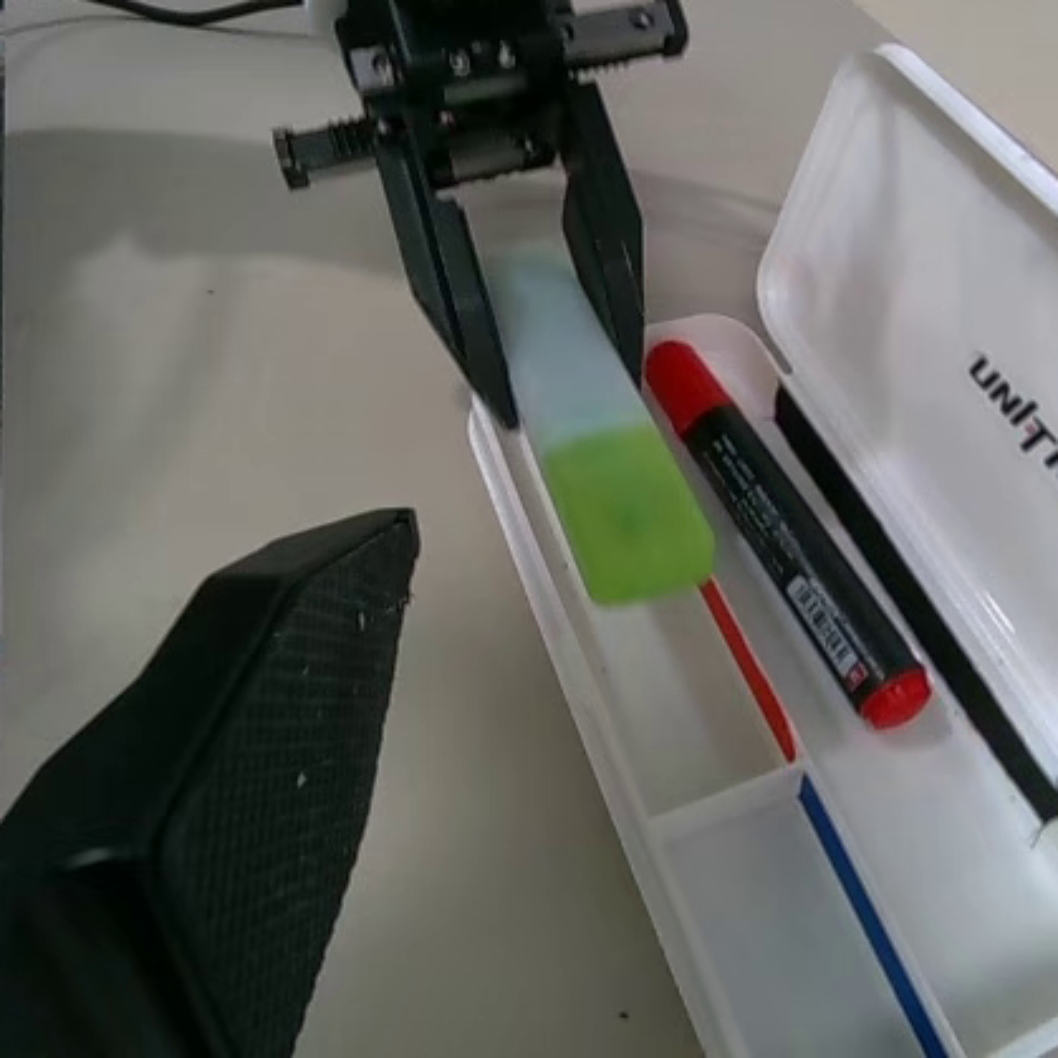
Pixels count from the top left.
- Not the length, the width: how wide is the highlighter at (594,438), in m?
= 0.026
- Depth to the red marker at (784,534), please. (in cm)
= 24.5
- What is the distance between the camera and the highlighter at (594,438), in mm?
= 207
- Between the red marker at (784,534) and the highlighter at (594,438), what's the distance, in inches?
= 2.5
